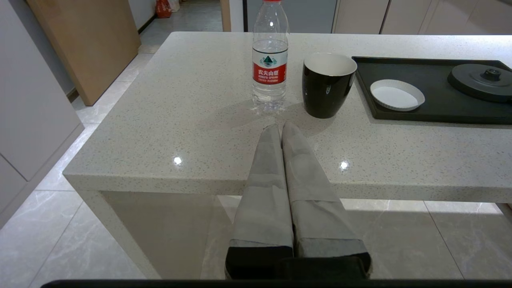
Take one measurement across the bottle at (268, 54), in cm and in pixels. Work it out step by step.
Physical size ~ 5.8 cm
Opposite edges: (252, 54), (287, 54)
Apparent size = 287 - 252 = 35 px
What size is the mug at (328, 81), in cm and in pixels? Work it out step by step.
Physical size ~ 12.1 cm
Opposite edges: (325, 118), (331, 52)
Apparent size = sqrt((331 - 325)**2 + (118 - 52)**2) = 66 px
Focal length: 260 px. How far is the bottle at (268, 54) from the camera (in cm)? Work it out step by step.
Distance = focal length * physical size / apparent size = 260 * 5.8 / 35 = 43.1 cm
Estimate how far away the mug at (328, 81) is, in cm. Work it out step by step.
Distance = focal length * physical size / apparent size = 260 * 12.1 / 66 = 47.7 cm
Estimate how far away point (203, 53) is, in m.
0.695
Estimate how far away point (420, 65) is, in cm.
64.0
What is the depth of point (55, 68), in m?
1.616
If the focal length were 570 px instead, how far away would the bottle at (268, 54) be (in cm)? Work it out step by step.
Distance = focal length * physical size / apparent size = 570 * 5.8 / 35 = 94.5 cm
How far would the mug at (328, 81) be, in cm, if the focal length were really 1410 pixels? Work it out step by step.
Distance = focal length * physical size / apparent size = 1410 * 12.1 / 66 = 258.5 cm
